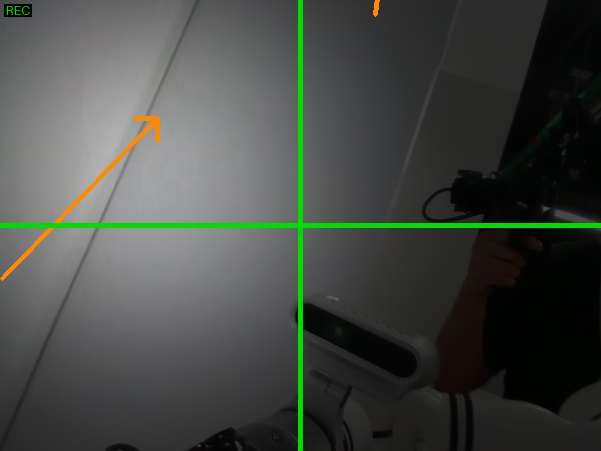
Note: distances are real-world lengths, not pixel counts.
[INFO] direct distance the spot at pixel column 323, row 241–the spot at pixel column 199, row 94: 29 cm.
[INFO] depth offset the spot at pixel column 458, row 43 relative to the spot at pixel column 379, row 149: 96 cm.
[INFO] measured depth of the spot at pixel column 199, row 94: 85 cm.
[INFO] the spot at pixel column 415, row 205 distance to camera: 168 cm.
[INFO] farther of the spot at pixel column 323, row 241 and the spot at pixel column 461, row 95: The spot at pixel column 461, row 95.
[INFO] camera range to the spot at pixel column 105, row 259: 81 cm.
